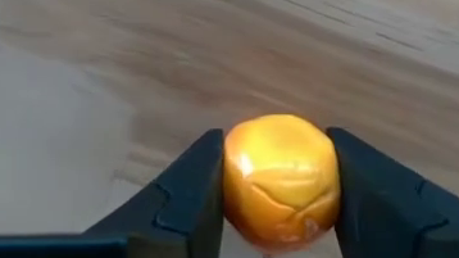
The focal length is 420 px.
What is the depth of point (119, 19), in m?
0.112
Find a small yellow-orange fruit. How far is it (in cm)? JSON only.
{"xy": [282, 181], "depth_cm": 8.6}
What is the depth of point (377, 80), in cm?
11.2
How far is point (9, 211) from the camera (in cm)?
12.0
